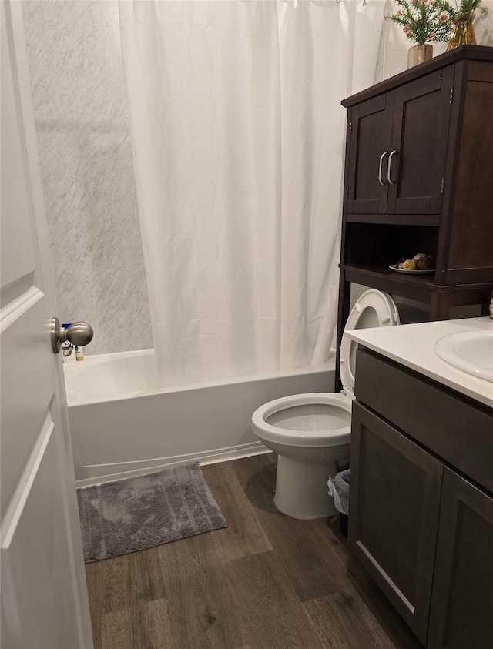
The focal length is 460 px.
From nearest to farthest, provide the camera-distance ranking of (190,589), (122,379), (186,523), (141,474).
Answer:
(190,589) < (186,523) < (141,474) < (122,379)

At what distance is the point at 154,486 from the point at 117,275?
1173 millimetres

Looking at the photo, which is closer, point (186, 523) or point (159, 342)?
point (186, 523)

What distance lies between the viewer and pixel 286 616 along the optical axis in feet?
4.74

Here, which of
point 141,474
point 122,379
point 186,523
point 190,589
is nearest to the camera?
point 190,589

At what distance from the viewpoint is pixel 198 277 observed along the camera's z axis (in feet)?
7.06

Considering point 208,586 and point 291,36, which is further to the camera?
point 291,36

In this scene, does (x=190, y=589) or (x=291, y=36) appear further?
(x=291, y=36)

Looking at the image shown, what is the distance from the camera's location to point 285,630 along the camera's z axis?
4.59 feet

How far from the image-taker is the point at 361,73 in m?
2.11

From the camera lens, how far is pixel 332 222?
2.26 meters

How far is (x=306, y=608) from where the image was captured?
57.9 inches

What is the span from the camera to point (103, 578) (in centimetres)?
161

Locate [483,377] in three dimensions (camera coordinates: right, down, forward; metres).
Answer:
(0.50, 0.11, 0.98)

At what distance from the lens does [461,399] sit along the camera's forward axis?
1.01m

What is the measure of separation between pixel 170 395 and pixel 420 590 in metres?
1.30

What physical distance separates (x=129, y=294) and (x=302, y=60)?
147cm

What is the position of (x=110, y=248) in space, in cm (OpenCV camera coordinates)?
(-75, -42, 255)

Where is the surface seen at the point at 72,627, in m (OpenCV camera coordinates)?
(-0.34, 0.59, 0.91)

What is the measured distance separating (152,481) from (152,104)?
1.63m

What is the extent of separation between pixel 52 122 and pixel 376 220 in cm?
171

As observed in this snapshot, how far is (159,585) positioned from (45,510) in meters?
1.02

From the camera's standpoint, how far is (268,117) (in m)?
2.05
